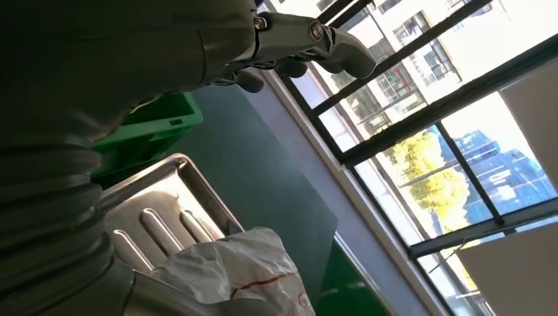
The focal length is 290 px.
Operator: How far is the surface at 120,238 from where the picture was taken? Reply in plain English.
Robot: About 10.1in from the camera.
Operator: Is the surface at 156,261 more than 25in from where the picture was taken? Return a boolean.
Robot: false
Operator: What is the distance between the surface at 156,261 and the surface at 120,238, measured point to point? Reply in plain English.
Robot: About 1.6in.
